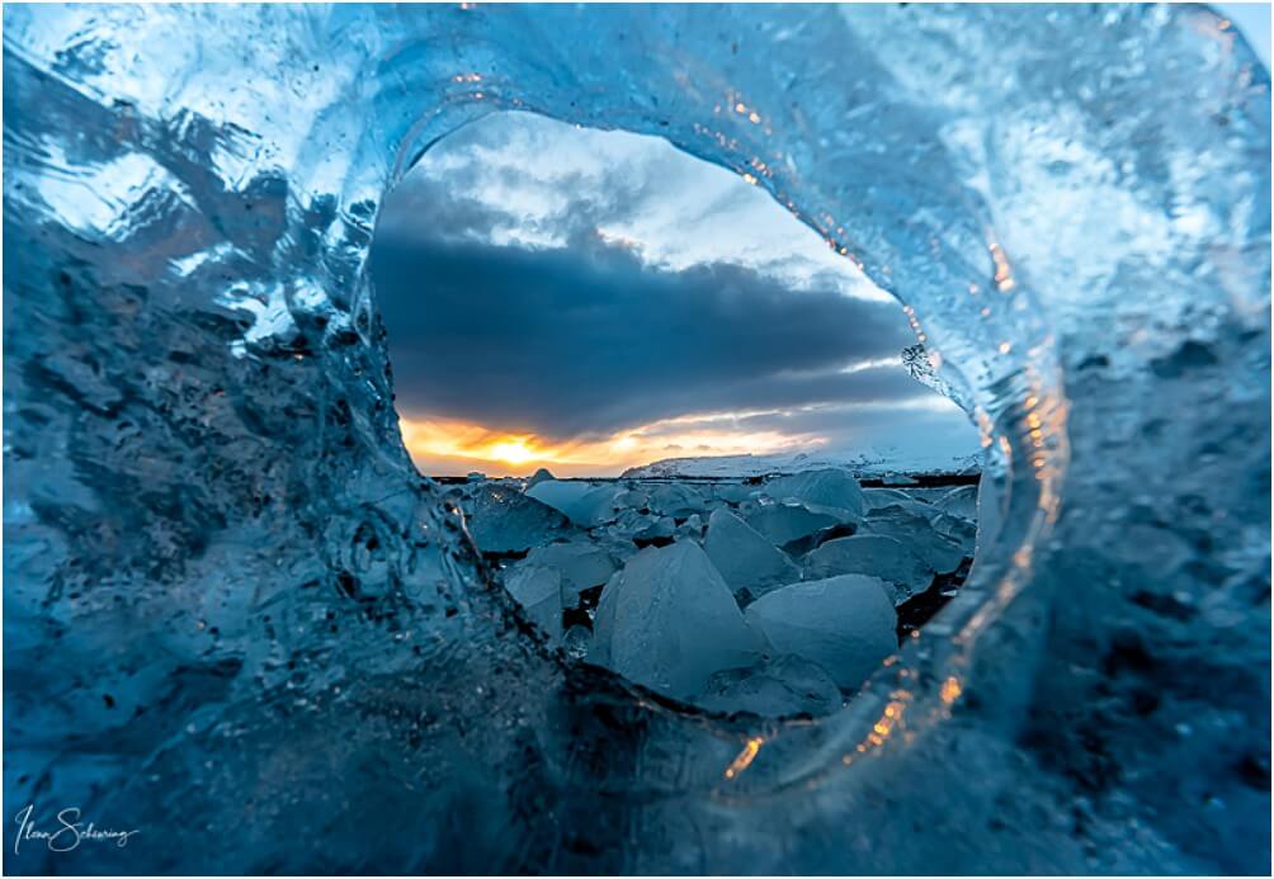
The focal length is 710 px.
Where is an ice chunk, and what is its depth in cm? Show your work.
Pixel: (671, 622)
Edges: (600, 601), (761, 650)
Size in pixels = sqrt((761 - 600)^2 + (650 - 601)^2) = 168 px
Actual size: about 45.0 cm
Distance from the camera = focal length * actual size / size in pixels = 710 * 45.0 / 168 = 190.2 cm
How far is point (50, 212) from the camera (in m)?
1.367
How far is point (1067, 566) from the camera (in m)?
1.226
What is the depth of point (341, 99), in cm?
163.6
